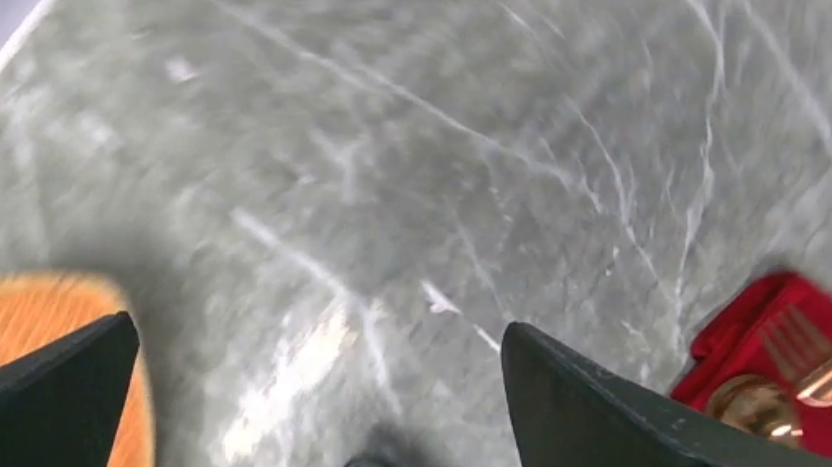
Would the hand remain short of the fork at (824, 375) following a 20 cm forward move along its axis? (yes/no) No
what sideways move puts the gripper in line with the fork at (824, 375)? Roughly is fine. Right: 9 in
